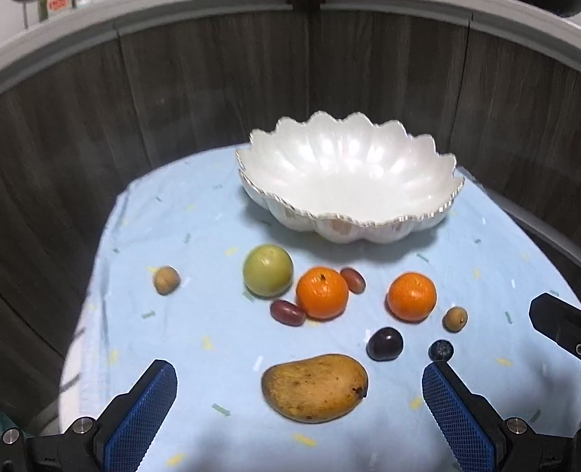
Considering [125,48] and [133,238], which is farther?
[125,48]

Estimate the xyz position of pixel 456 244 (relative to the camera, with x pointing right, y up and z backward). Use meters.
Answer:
(0.198, -0.005, -0.321)

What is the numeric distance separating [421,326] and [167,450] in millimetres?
238

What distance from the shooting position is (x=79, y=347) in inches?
9.21

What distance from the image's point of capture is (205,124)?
0.571 meters

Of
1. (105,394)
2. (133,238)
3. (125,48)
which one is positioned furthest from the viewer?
(125,48)

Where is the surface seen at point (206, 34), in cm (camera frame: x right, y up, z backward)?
(-15.9, 39.0, -46.4)

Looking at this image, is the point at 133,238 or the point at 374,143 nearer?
the point at 133,238

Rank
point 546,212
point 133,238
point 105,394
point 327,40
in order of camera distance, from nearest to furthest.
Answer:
point 105,394 < point 133,238 < point 546,212 < point 327,40

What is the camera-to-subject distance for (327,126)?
0.458m

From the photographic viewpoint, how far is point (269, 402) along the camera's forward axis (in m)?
0.187

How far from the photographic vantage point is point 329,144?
1.501 ft

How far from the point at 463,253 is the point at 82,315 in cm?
44.3

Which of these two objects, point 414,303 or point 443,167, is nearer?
point 414,303

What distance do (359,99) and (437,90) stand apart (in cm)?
19.4

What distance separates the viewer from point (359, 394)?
17.7 cm

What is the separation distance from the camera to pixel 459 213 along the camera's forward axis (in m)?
0.366

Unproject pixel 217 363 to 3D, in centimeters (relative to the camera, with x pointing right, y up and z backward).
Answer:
(-6.1, -10.3, -22.6)

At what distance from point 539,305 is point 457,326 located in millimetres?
139

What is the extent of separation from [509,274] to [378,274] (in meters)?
0.164

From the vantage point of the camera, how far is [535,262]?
0.942 feet

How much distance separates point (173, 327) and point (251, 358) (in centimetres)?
8.1

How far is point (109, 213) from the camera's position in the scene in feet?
1.638
